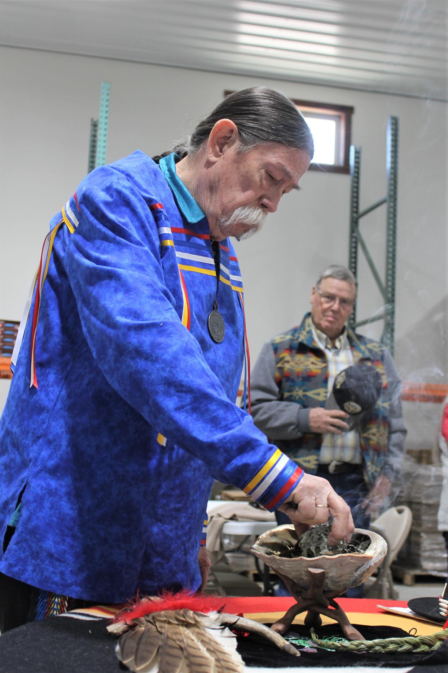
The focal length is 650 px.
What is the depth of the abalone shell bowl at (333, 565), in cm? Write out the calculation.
Edge pixels: (250, 550), (384, 558)
Real size: about 20.4 cm
Apparent size = sqrt((384 - 250)^2 + (558 - 550)^2) = 134 px
Depth = focal length * real size / apparent size = 650 * 20.4 / 134 = 99.0 cm
